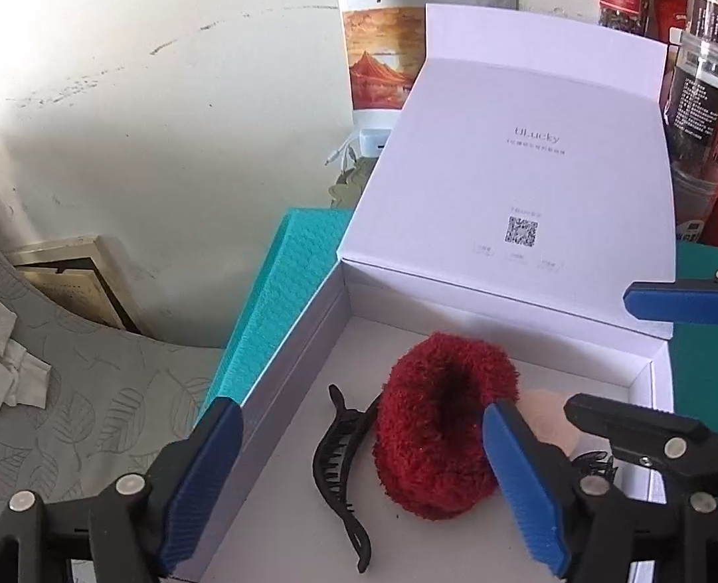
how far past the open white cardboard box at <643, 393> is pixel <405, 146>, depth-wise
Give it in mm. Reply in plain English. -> The difference in camera distance, pixel <405, 146> minus the open white cardboard box at <643, 393>, is 85 millimeters.
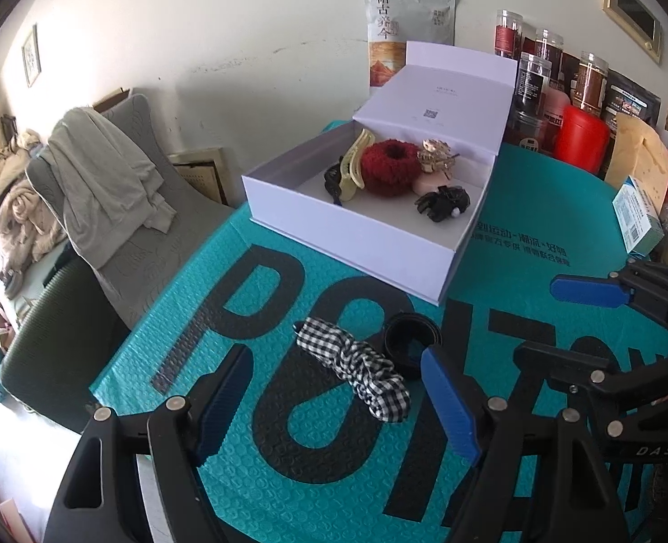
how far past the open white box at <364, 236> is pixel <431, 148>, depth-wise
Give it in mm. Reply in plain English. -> The difference in camera distance, pixel <431, 148> minus the open white box at <364, 236>, is 72 millimeters.
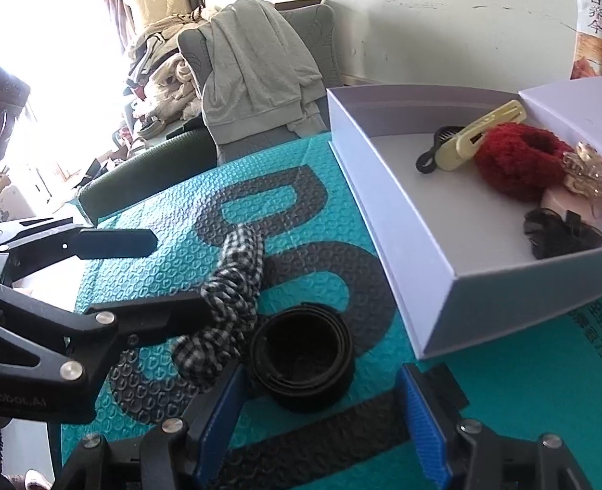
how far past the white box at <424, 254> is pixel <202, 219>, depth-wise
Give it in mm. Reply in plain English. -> The difference in camera distance, pixel <202, 219> minus the white box at <424, 254>, is 114 millimeters.
